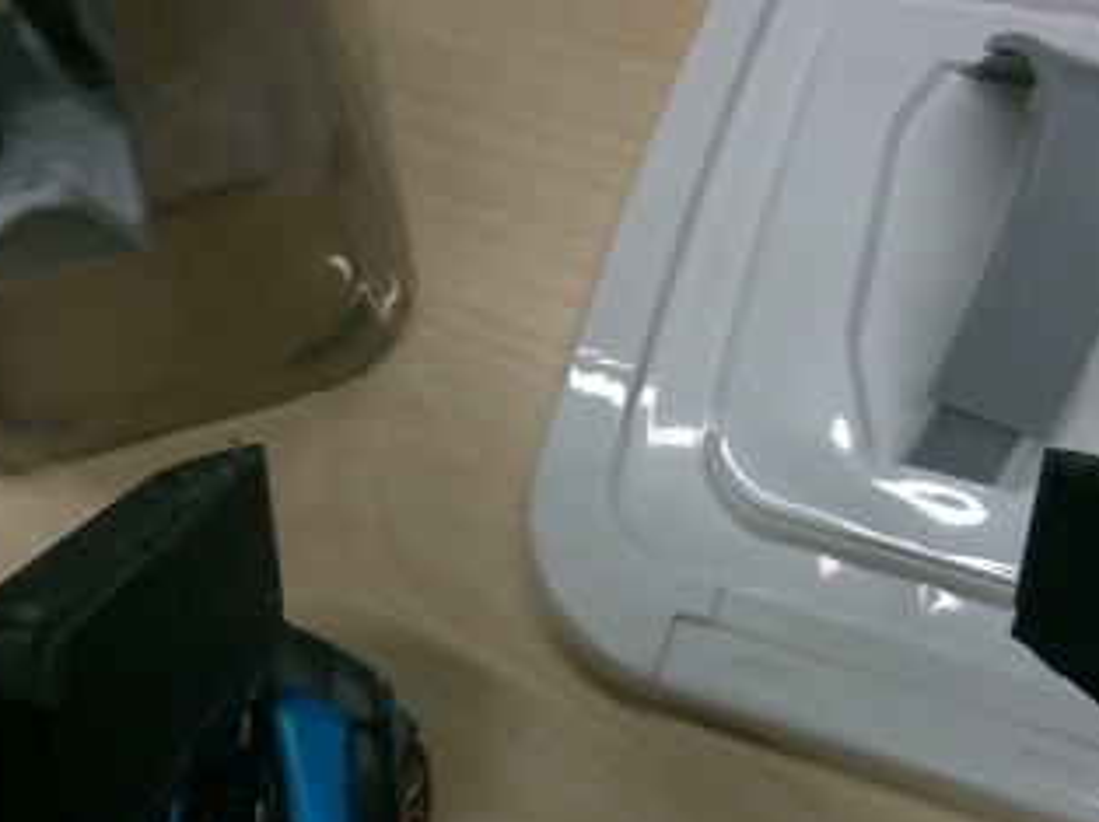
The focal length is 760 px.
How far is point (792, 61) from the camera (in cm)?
22.1
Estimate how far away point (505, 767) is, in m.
0.15
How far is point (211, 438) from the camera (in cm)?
18.9
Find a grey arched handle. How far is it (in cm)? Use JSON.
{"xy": [1034, 323], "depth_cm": 14.7}
